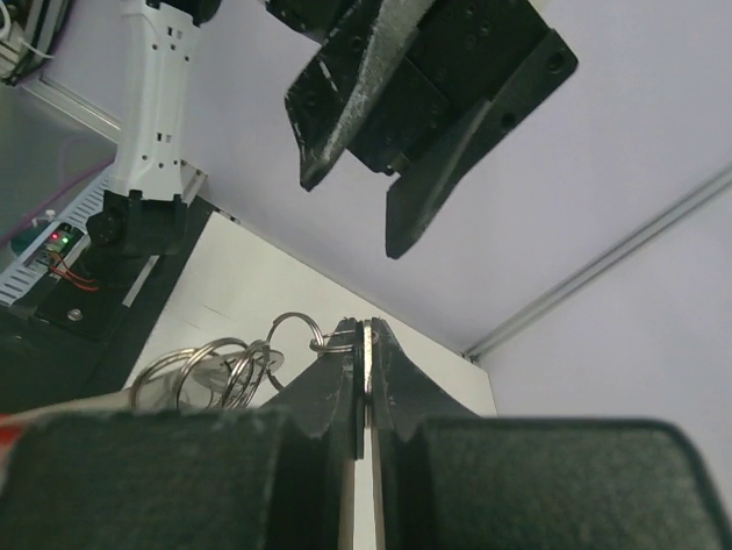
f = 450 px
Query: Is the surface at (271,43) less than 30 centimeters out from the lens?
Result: nope
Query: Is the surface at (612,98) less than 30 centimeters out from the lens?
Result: nope
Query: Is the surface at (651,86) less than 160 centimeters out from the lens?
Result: yep
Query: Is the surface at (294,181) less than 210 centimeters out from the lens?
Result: yep
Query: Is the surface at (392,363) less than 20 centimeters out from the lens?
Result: yep
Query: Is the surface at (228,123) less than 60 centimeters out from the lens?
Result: nope
